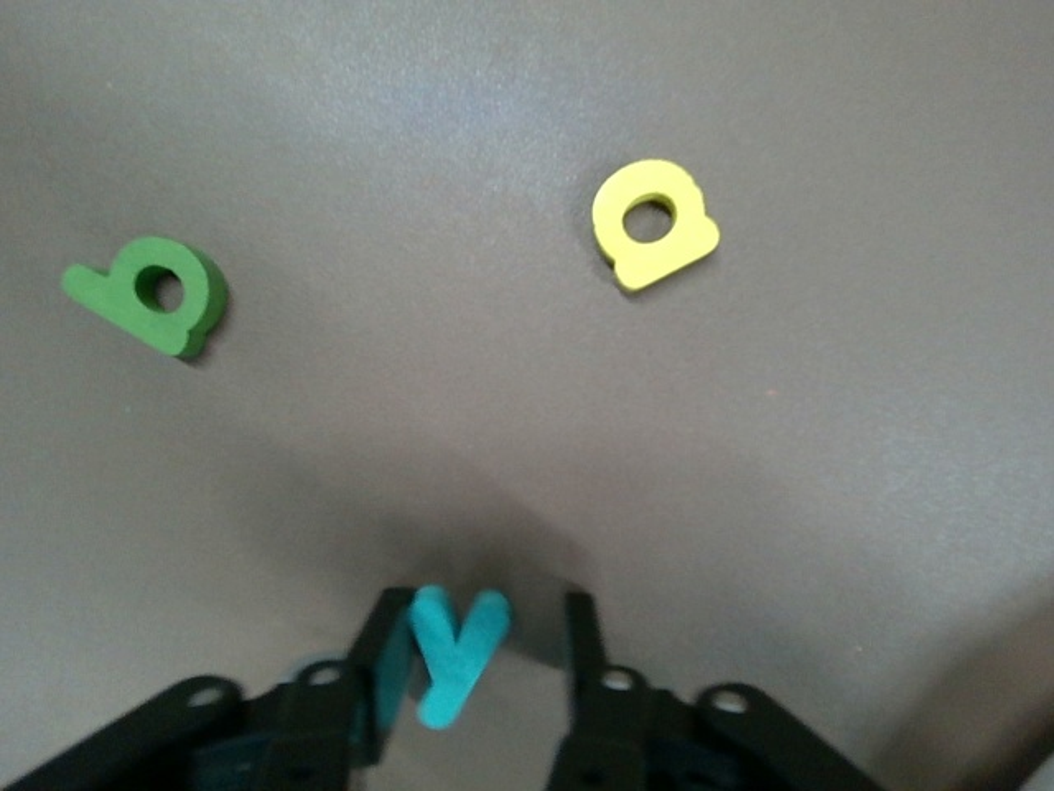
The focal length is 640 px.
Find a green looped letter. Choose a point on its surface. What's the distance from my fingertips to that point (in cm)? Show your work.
Where the fingertips would meet: pixel (489, 630), depth: about 16.4 cm
Green looped letter: pixel (119, 295), depth: about 14.4 cm
Forward = object depth - fingertip depth = 14.4 - 16.4 = -2.0 cm
Right of the fingertips: about -8.3 cm
Down from the fingertips: about -8.3 cm
Straight-line distance = sqrt(forward^2 + right^2 + down^2) = sqrt((-2.0)^2 + (-8.3)^2 + (-8.3)^2) = 11.9 cm
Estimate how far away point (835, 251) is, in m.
0.146
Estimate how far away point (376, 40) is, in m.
0.146
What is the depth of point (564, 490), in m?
0.153
